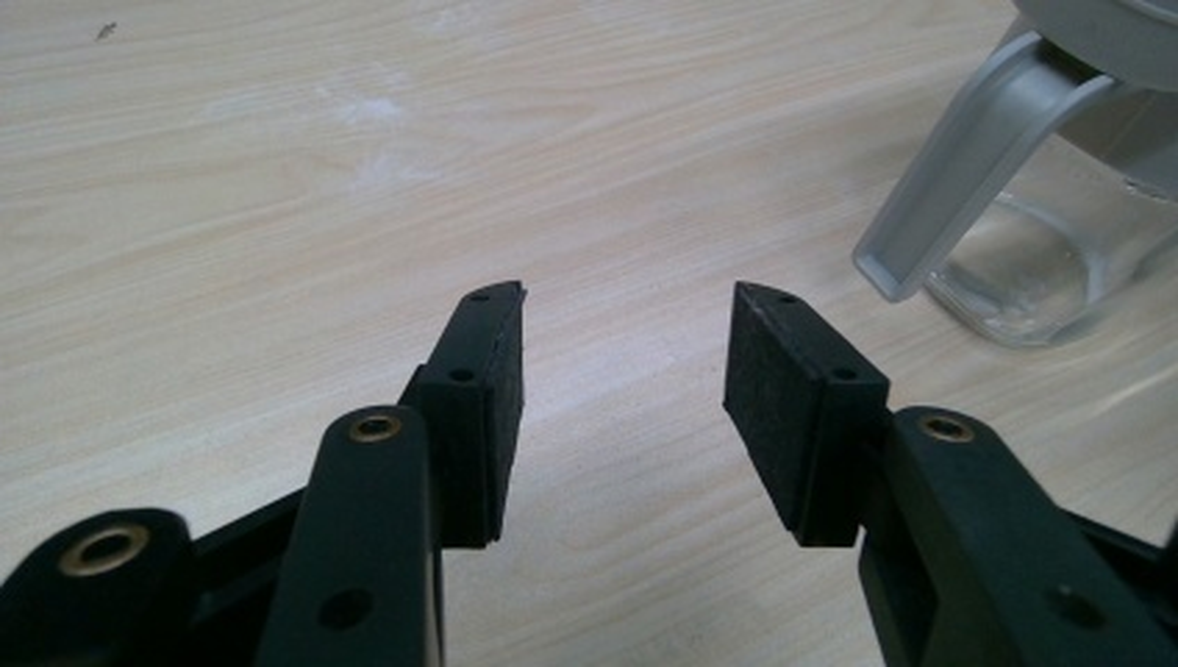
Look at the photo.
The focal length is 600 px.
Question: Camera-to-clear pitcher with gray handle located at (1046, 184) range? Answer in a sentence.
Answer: The camera is 0.244 m from the clear pitcher with gray handle located at (1046, 184).

